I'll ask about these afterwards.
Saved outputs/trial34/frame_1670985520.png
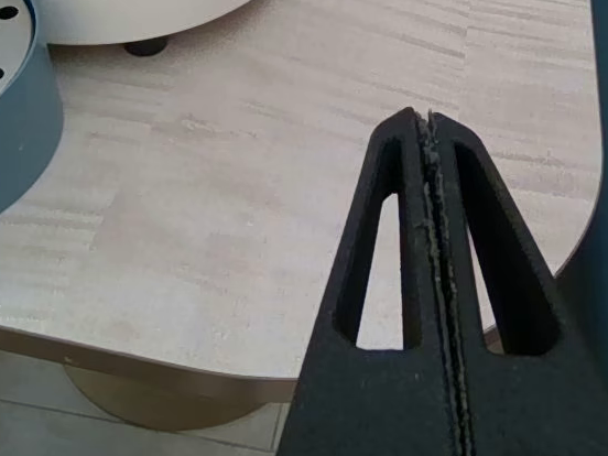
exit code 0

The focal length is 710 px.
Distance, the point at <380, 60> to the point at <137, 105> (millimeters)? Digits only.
118

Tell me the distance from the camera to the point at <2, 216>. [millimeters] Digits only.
276

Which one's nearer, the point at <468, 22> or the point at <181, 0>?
point at <181, 0>

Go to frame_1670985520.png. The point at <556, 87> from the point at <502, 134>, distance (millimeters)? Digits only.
49

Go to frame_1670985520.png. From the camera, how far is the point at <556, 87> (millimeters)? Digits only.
343

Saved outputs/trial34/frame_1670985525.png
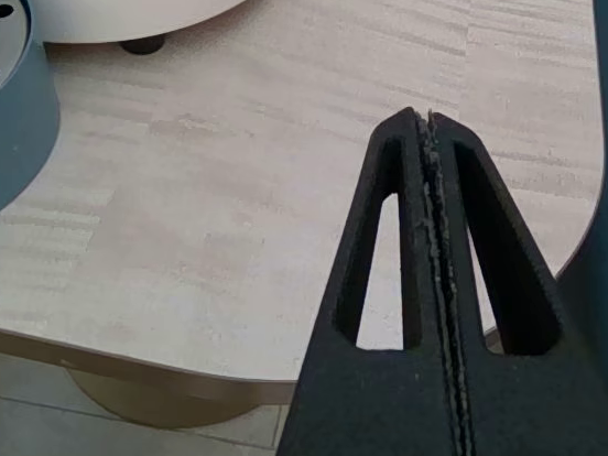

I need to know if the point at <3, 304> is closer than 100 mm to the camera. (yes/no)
no

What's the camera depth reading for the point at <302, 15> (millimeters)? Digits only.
353

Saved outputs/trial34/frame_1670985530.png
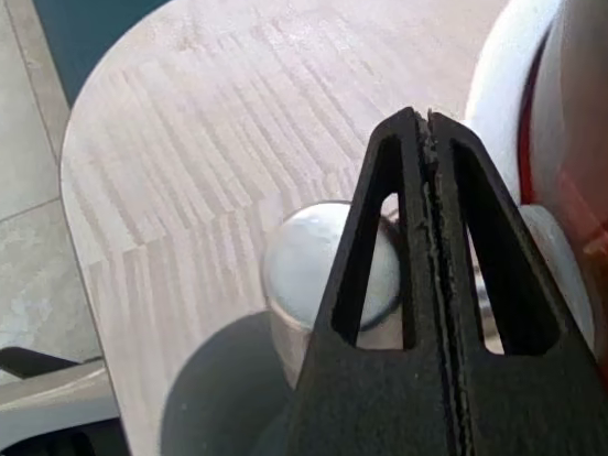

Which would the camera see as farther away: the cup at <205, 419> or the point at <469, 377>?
cup at <205, 419>

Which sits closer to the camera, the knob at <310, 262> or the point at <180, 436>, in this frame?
knob at <310, 262>

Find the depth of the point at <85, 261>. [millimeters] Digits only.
419

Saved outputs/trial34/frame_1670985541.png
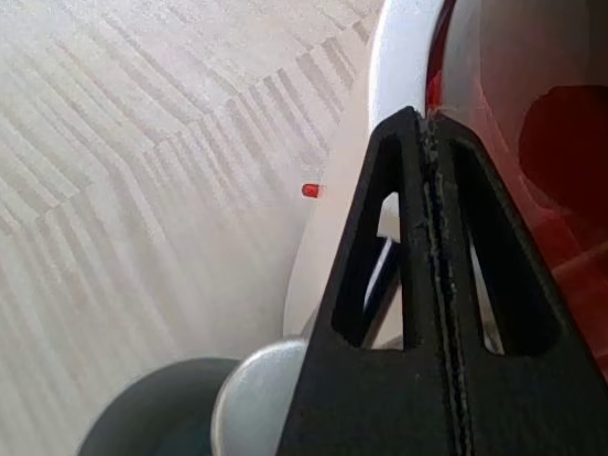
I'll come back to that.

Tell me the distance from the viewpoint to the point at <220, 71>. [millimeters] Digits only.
414

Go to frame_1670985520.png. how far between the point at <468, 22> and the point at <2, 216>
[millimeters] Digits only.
244

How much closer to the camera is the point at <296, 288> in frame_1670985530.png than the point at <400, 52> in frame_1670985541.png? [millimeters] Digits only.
44

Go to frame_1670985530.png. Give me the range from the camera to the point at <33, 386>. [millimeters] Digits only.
932

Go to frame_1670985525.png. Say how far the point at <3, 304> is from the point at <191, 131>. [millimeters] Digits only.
100

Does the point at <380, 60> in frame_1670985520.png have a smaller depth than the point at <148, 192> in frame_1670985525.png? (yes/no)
no

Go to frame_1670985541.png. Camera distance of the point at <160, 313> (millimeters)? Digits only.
365

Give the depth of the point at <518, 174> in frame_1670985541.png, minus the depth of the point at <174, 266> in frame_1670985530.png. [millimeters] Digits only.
-294

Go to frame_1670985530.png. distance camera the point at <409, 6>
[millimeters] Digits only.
493

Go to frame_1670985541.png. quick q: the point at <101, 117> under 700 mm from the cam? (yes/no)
yes

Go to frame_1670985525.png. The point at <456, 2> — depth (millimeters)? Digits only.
369

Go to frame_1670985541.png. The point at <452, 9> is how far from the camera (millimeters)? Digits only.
159

